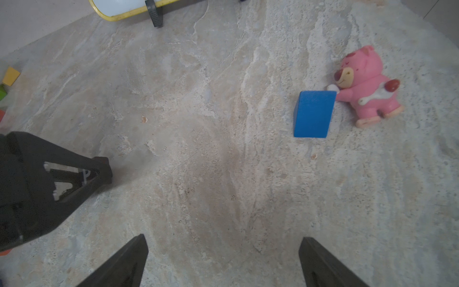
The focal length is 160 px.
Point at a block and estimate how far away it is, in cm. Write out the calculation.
Position in the image: (313, 112)
Edge pixels: (314, 137), (315, 91)
Span in the image = sqrt((315 - 314)**2 + (137 - 91)**2) = 46 px
Physical span ~ 4.1 cm
Depth = focal length * physical span / span in the image = 160 * 4.1 / 46 = 14.3 cm
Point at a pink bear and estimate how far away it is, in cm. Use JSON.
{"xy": [368, 90], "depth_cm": 14.0}
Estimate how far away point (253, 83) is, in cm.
19.8
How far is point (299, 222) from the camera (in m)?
0.139
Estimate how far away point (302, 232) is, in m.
0.137
